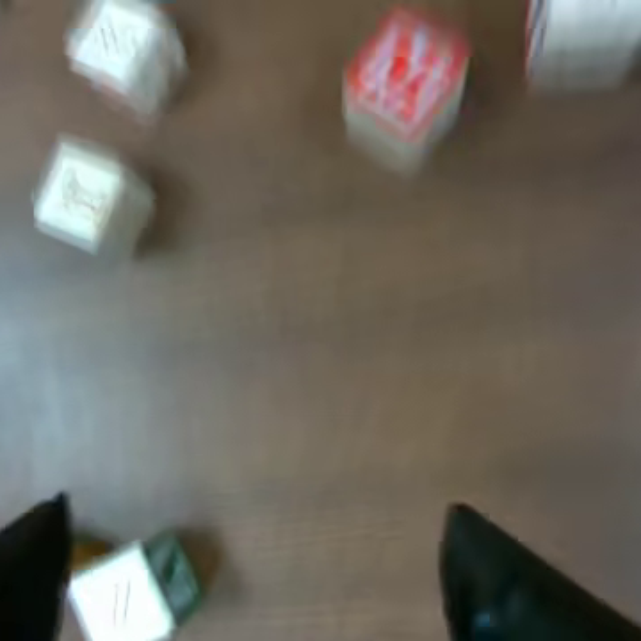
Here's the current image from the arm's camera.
teleop check: sideways distance from claw to the white-and-green cube at pixel (x=129, y=592)? Report lengths in centimetres.
=> It's 4.3 cm left.
How much farther forward along the approach axis is the white-and-green cube at pixel (x=129, y=592) than the fingertips? Report lengths in centimetres.
=> 6.5 cm more.
To get the white-and-green cube at pixel (x=129, y=592) straight ahead of the gripper, up or down in its camera view?
=> Down in the wrist-cam view.
